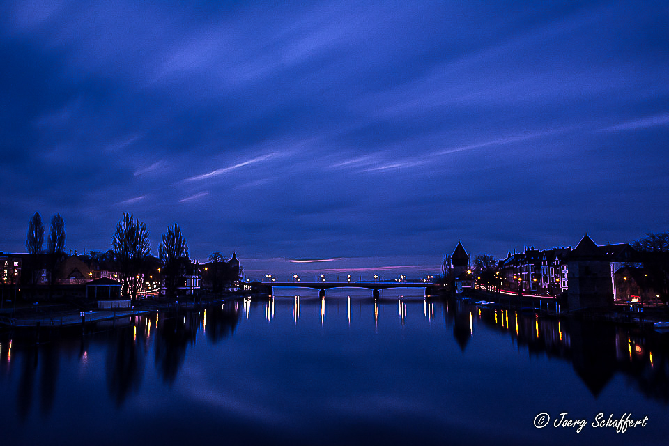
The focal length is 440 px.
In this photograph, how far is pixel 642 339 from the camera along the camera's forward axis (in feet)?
128

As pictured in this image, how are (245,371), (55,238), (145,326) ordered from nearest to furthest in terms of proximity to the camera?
(245,371) → (145,326) → (55,238)

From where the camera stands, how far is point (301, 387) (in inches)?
950

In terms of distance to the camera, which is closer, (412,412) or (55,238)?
(412,412)

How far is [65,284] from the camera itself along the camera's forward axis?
2734 inches

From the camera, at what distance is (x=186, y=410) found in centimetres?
1942

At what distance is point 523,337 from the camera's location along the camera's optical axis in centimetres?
4400

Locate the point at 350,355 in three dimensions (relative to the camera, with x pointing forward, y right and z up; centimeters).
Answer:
(3425, 122, -1031)

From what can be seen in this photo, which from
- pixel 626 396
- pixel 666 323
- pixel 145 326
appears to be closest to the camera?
pixel 626 396

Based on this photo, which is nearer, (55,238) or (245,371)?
(245,371)

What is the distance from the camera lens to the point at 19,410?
18625 millimetres

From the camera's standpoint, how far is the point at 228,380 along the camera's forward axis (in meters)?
25.7

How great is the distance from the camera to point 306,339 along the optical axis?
44344 mm

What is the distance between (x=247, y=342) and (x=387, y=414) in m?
25.2

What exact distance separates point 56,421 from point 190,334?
93.7 feet

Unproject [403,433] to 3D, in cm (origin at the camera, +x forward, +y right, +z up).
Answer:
(1670, 263, -799)

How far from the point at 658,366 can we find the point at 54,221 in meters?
71.3

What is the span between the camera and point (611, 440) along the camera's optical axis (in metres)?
16.4

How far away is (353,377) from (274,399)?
645 centimetres

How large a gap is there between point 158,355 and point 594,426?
27.8 meters

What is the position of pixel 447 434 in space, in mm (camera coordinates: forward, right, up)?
(16766, 4281, -8044)

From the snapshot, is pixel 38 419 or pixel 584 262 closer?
pixel 38 419

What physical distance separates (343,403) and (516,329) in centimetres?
3634
